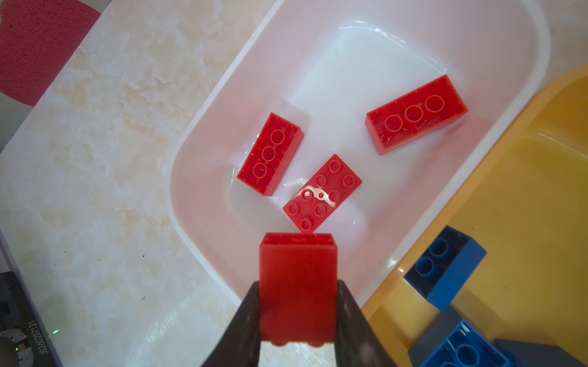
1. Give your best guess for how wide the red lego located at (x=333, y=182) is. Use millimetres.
31 millimeters.
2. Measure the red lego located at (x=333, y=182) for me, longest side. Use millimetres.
62 millimeters.
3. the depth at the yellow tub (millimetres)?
156 millimeters.
